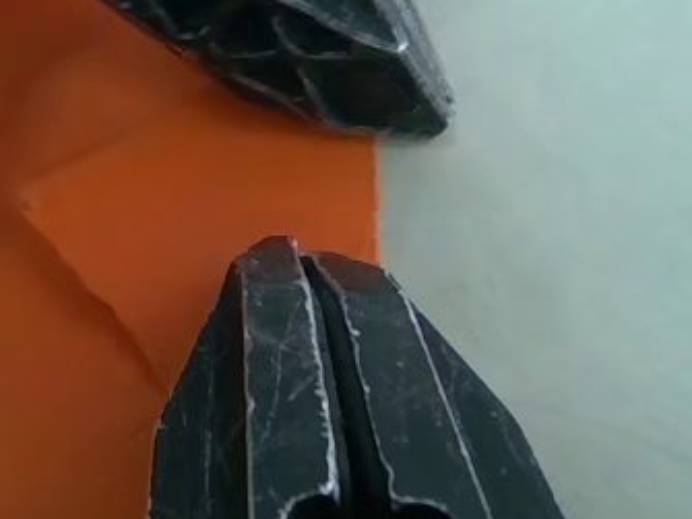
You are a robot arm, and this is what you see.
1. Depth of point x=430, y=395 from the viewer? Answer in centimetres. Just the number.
7.0
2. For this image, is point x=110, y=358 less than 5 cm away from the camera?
No.
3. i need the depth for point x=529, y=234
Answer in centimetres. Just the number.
11.5
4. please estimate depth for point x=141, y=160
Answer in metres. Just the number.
0.112
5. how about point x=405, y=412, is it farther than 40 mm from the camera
Yes.
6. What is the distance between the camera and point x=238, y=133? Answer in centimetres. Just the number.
11.6
